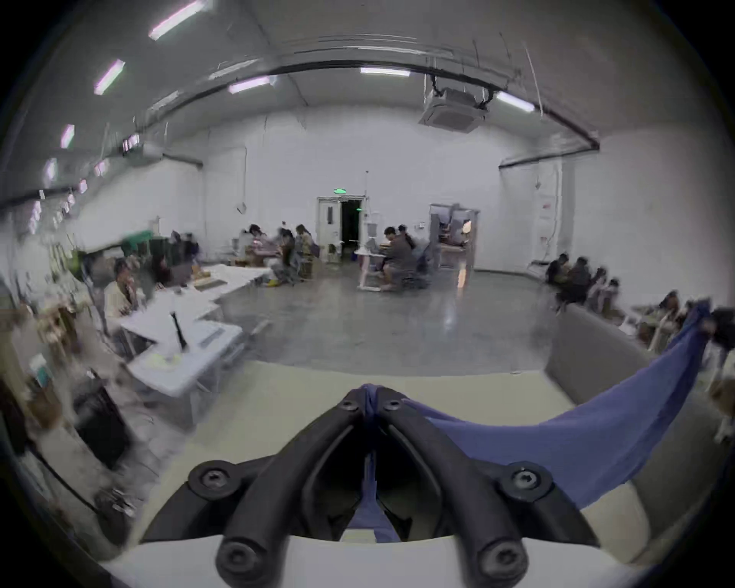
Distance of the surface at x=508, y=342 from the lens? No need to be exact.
2.6 m
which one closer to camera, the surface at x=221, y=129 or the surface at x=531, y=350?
the surface at x=531, y=350
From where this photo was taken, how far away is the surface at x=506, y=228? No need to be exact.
6.3 m
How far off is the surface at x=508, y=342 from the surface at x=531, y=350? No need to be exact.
0.4 m
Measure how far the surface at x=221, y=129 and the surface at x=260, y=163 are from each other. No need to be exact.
2.6 m
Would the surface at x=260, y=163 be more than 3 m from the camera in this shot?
yes
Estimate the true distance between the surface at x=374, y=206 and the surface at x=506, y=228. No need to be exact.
4.5 m
